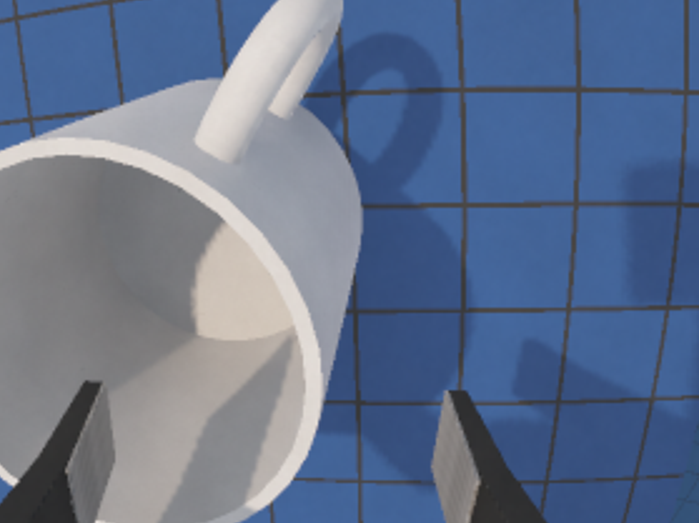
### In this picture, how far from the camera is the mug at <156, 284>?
approximately 0.220 m

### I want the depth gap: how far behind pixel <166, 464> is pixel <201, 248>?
approximately 0.054 m

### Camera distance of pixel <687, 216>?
approximately 0.200 m

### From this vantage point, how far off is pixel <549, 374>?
approximately 0.223 m

